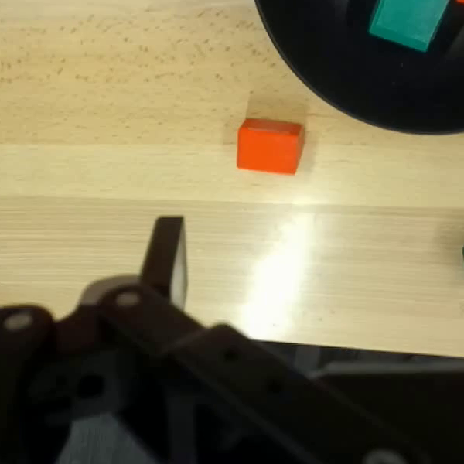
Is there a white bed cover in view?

No.

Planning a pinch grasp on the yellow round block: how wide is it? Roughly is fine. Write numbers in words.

Can't see any yellow round block.

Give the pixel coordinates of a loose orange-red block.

(269, 150)

